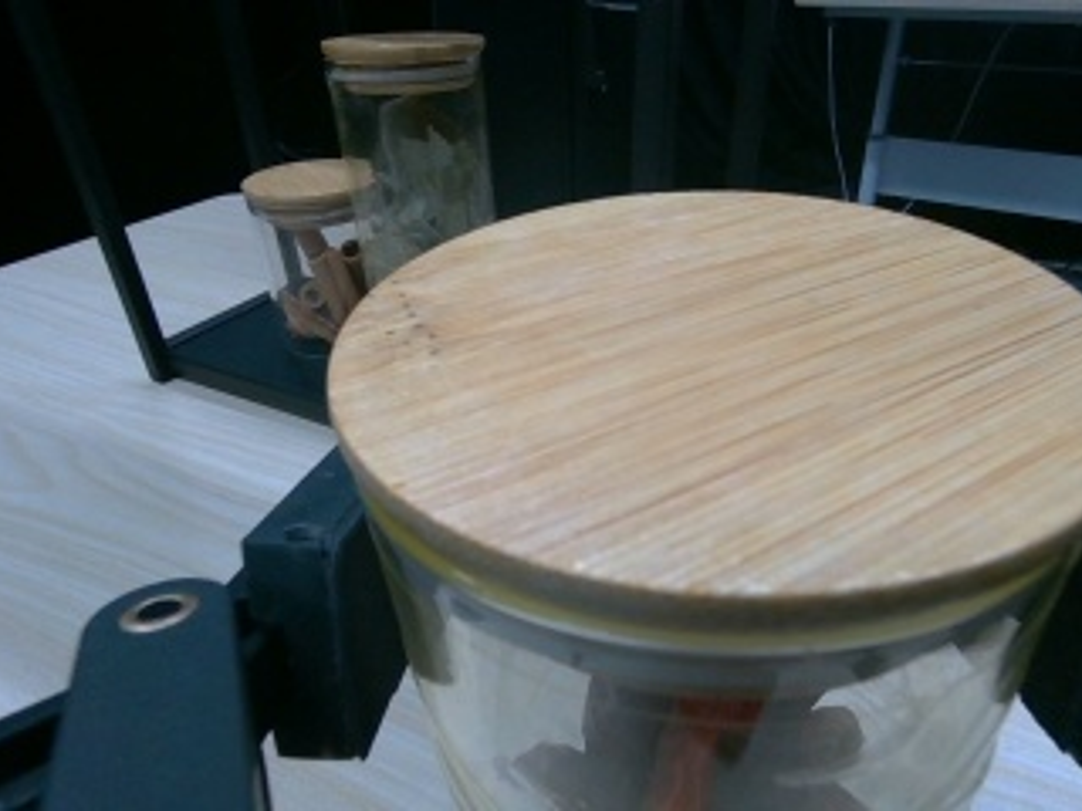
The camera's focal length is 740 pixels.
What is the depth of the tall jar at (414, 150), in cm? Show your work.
Physical span: about 5.9 cm
Opposite edges: (348, 162), (485, 139)
Span in pixels = sqrt((485 - 348)^2 + (162 - 139)^2) = 139 px
Distance from the camera = focal length * physical span / span in pixels = 740 * 5.9 / 139 = 31.4 cm
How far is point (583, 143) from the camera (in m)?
1.727
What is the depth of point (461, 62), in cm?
30.2
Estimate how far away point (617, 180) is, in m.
1.916
